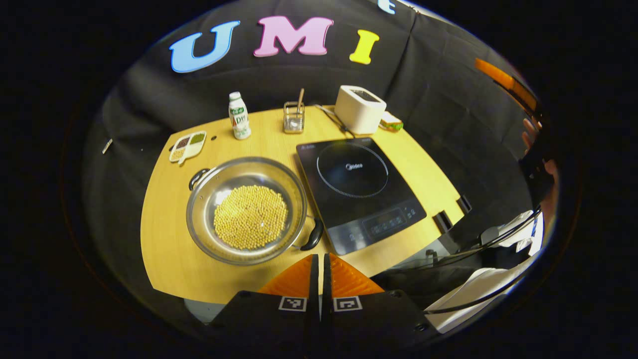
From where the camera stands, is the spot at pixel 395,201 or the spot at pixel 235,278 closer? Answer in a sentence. When the spot at pixel 395,201 and the spot at pixel 235,278 are compared by distance to the camera, the closer is the spot at pixel 235,278.
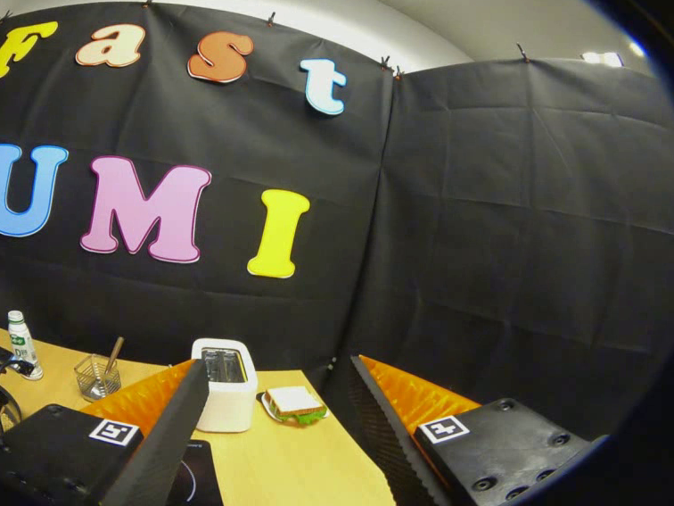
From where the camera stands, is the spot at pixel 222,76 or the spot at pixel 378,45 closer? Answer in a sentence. When the spot at pixel 222,76 and the spot at pixel 378,45 are compared by distance to the camera, the closer is the spot at pixel 222,76.
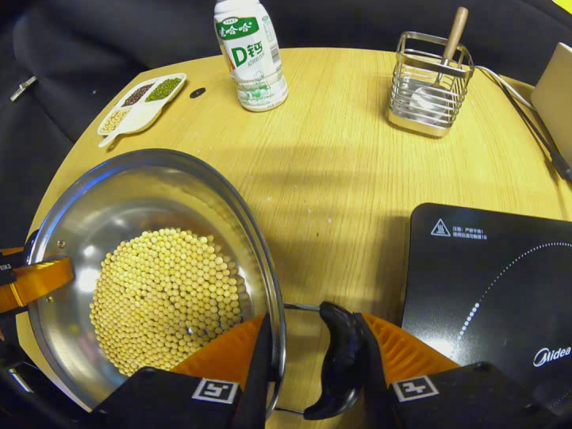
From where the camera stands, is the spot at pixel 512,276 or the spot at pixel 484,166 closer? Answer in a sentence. When the spot at pixel 512,276 and the spot at pixel 484,166 are compared by distance to the camera, the closer is the spot at pixel 512,276.
